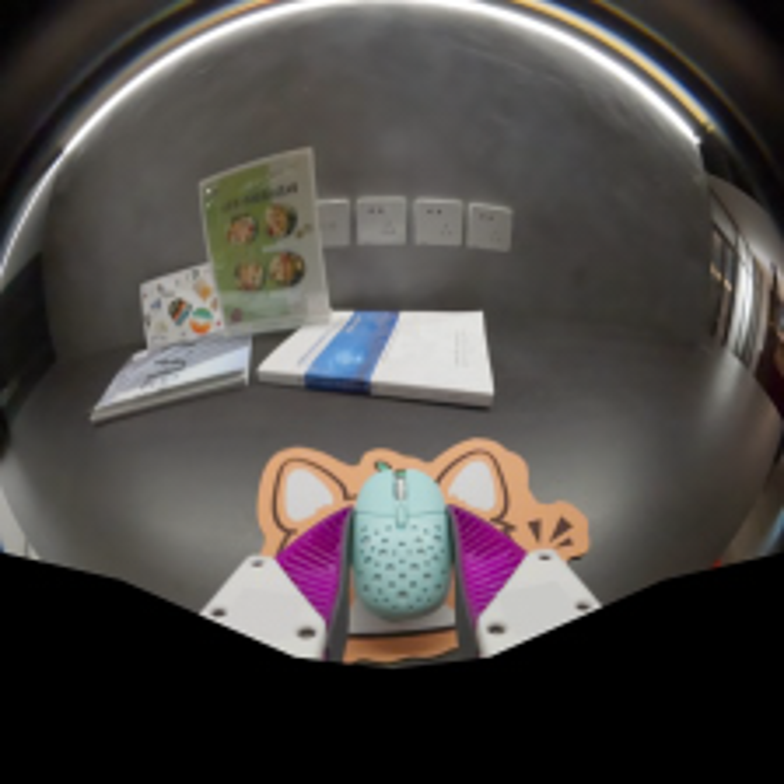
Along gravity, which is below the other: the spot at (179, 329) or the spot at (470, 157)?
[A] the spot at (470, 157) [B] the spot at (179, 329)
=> [B]
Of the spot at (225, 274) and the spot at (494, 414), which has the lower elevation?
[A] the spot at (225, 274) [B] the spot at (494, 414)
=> [B]
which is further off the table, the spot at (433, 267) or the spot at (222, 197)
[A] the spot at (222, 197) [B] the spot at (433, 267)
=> [A]
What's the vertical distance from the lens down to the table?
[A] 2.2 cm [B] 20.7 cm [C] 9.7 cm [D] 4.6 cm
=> [B]
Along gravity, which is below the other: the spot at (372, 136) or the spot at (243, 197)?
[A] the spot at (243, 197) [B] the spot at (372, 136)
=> [A]
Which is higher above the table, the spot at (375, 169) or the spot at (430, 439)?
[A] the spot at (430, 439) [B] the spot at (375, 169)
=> [B]
